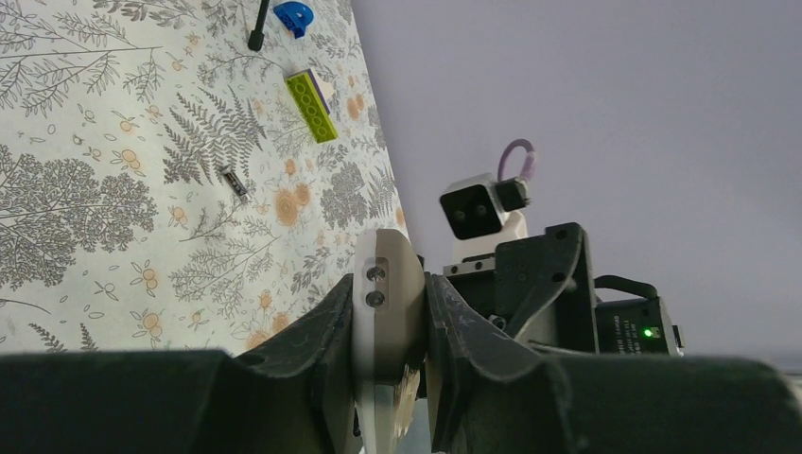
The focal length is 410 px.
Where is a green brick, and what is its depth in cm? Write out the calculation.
Location: (299, 82)
Edges: (295, 75), (328, 140)
Apparent span = sqrt((328 - 295)^2 + (140 - 75)^2) = 73 px
Actual span: about 9.5 cm
Depth = focal length * actual span / apparent span = 410 * 9.5 / 73 = 53.4 cm
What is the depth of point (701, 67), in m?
0.639
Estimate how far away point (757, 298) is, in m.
0.721
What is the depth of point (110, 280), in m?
0.295
